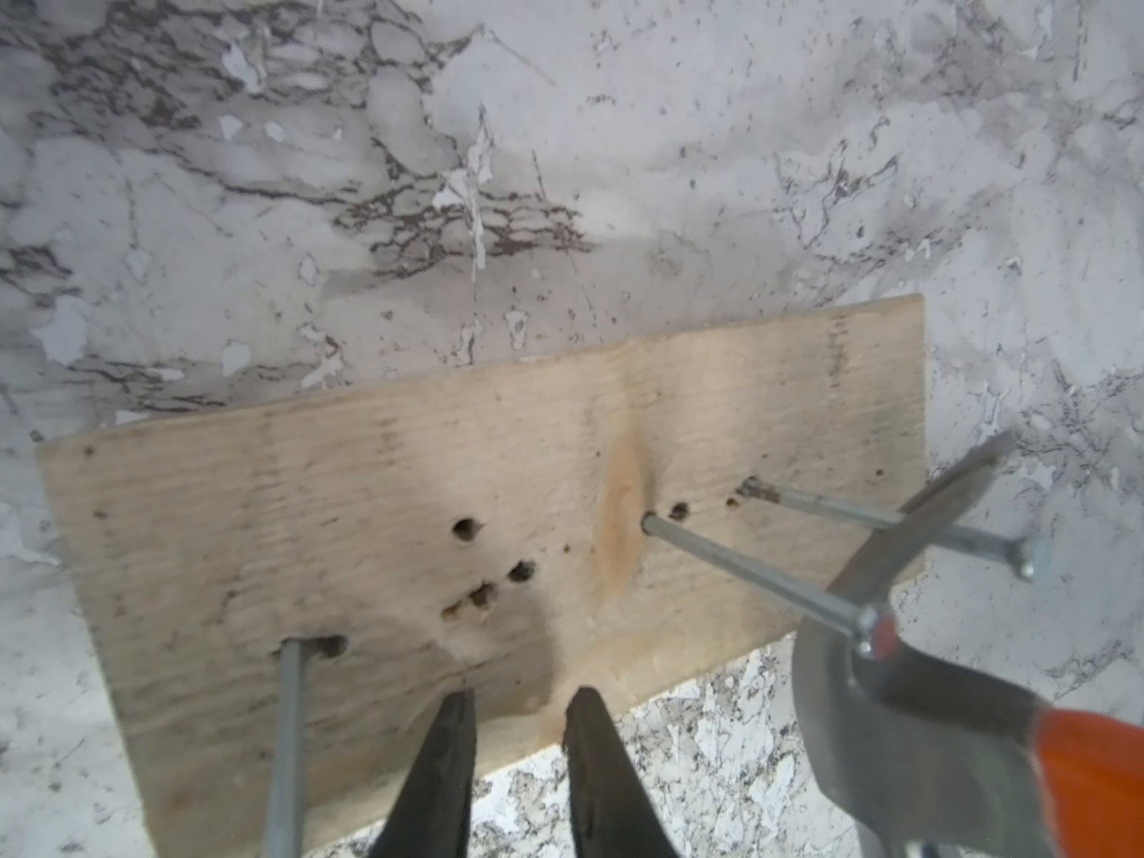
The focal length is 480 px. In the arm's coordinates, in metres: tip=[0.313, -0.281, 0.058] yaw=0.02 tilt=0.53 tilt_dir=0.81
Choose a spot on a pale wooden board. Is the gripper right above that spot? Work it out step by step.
Pale wooden board: pixel (258, 525)
Where the gripper would land: (511, 709)
Gap right in the image ≈ -0.042 m
Gap up in the image ≈ 0.039 m
Image right, in the arm's axes = (cos(yaw), sin(yaw)) = (cos(0.02), sin(0.02)) = (1.000, 0.020)
Image up, in the arm's axes = (-sin(yaw), cos(yaw)) = (-0.020, 1.000)
Move = gap right × image right + gap up × image up = -0.042 × (1.000, 0.020) + 0.039 × (-0.020, 1.000) = (-0.043, 0.038) m
New position = tip + move = (0.313, -0.281) + (-0.043, 0.038) = (0.270, -0.243) m
Distance to move = √((-0.043)² + 0.038²) = 0.057 m
Lined up (within 0.02 m)? 0.057 ≥ 0.02, so no
